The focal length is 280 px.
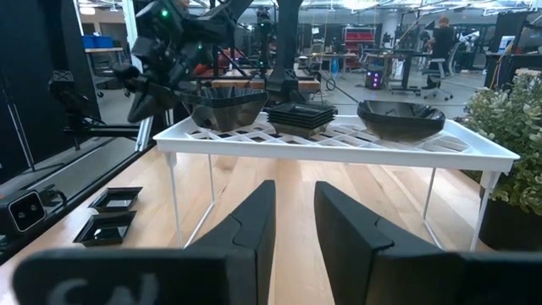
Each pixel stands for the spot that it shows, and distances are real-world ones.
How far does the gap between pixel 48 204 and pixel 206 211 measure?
0.246 meters

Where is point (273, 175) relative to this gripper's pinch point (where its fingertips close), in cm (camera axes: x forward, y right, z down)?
(44.1, -0.6, 2.6)

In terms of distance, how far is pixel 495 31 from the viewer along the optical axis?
11.403ft

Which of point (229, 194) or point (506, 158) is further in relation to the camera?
point (229, 194)

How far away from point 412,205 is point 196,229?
1.119 feet

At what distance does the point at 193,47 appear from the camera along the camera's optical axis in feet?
1.704

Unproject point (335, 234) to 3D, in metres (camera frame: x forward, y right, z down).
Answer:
(0.080, 0.019, 0.024)

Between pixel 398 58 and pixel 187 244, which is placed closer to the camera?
pixel 187 244

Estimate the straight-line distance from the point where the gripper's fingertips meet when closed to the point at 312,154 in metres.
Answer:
0.164

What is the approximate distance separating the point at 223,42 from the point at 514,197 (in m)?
0.536

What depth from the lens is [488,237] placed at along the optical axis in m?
0.355

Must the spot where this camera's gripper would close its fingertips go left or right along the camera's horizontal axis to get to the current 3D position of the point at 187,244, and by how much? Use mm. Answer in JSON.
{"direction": "left", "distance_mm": 120}

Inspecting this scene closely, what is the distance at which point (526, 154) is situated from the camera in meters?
0.299

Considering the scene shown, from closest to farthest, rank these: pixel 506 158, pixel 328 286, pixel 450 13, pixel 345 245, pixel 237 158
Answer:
pixel 345 245 → pixel 506 158 → pixel 328 286 → pixel 237 158 → pixel 450 13

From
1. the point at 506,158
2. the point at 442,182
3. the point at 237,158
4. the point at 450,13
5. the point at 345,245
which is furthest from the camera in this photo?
the point at 450,13

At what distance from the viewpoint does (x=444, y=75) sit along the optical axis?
381.1cm

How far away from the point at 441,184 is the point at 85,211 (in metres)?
0.620

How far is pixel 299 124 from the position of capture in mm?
319

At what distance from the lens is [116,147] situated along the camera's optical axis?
0.672 meters

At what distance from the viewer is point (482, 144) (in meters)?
0.290

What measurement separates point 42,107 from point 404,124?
1738 mm

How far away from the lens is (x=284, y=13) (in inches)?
25.23

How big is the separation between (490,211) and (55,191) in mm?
634

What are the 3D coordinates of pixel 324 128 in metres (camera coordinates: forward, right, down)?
(0.336, 0.065, -0.031)

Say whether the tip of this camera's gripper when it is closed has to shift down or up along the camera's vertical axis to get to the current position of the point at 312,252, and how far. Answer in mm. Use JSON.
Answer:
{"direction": "down", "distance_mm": 106}

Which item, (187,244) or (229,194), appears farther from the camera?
(229,194)

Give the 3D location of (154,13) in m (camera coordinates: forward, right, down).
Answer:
(0.453, -0.194, -0.233)
